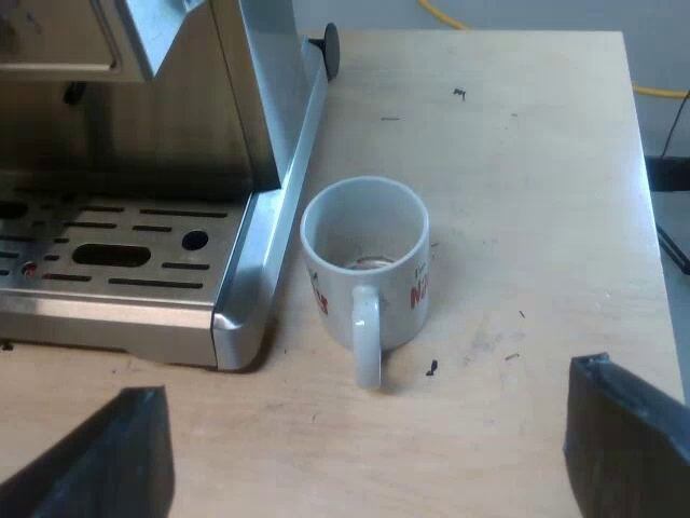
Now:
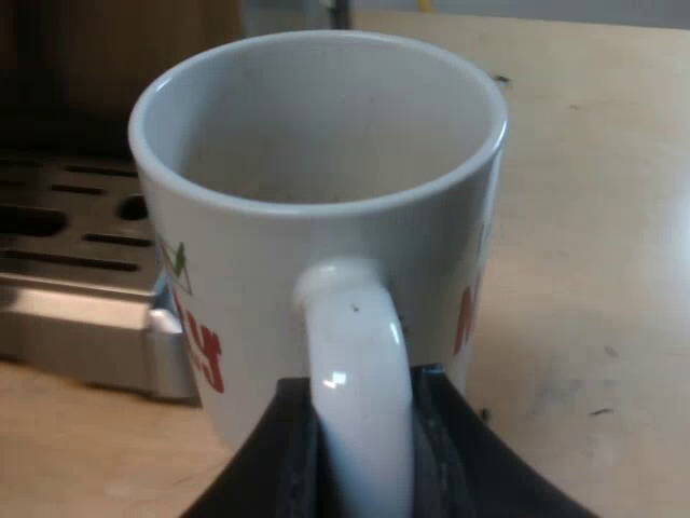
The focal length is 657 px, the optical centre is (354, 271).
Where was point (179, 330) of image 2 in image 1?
[235, 326]
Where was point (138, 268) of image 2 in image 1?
[203, 286]
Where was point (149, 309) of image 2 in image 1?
[212, 314]
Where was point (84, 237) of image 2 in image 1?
[163, 266]
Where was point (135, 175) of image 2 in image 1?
[186, 215]
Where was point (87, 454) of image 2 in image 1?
[179, 408]
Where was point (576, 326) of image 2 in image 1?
[500, 297]
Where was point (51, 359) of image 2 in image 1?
[148, 349]
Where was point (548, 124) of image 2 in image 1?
[488, 132]
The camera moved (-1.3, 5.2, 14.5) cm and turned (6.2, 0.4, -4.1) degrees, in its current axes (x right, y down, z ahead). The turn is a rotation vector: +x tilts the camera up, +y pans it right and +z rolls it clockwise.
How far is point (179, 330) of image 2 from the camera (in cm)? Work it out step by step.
Match in image 1: (235, 326)
Lens distortion: small
Corrected for the turn = (235, 326) rotated by (-6.2, -0.4, 4.1) degrees = (222, 390)
Disparity in y = 390 - 330 = 60 px
Pixels from centre = 390 - 271 = 119 px
Depth = (focal length * move down - pixels from centre * move ahead) / disparity = (657 * 5.2 - 119 * 14.5) / 60 = (3416.4 - 1725.5) / 60 = 1690.9 / 60 = 28.2 cm
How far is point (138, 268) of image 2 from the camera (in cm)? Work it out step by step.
Match in image 1: (203, 286)
Lens distortion: small
Corrected for the turn = (203, 286) rotated by (-6.2, -0.4, 4.1) degrees = (194, 346)
Disparity in y = 346 - 268 = 78 px
Pixels from centre = 346 - 271 = 75 px
Depth = (focal length * move down - pixels from centre * move ahead) / disparity = (657 * 5.2 - 75 * 14.5) / 78 = (3416.4 - 1087.5) / 78 = 2328.9 / 78 = 29.9 cm
